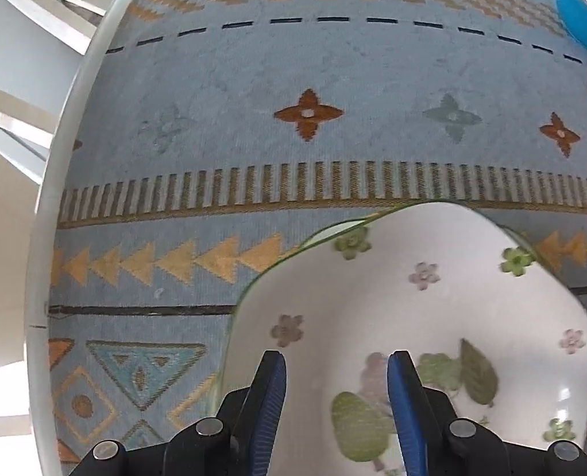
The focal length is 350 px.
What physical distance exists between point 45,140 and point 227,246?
323 mm

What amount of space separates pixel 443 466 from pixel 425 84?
24.0 cm

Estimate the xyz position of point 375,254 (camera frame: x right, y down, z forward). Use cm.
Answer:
(3.7, 0.7, 15.5)

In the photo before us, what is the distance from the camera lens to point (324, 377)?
157 mm

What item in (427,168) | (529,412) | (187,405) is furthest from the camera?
(427,168)

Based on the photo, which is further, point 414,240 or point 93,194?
point 93,194

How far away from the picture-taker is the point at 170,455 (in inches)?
2.47

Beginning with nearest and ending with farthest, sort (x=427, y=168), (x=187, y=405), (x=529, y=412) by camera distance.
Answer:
1. (x=529, y=412)
2. (x=187, y=405)
3. (x=427, y=168)

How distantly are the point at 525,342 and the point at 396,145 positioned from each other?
0.463 feet

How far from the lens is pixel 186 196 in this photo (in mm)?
213

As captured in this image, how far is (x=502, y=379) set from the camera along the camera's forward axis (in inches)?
5.86

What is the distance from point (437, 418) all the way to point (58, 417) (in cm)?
24.1

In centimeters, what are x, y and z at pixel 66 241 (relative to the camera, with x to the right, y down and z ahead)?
(-16.1, -0.1, 21.3)

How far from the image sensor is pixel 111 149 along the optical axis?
22.8 centimetres

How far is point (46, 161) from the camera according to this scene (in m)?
0.234

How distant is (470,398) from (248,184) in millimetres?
174

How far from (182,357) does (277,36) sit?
238mm

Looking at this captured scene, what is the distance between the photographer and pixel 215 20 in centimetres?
25.6

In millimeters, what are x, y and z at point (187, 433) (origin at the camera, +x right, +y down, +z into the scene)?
(-26, 45, 71)

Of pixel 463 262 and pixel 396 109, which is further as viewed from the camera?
pixel 396 109

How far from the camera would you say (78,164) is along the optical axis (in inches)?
9.00

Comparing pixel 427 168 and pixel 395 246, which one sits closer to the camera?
pixel 395 246

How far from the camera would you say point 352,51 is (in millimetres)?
236
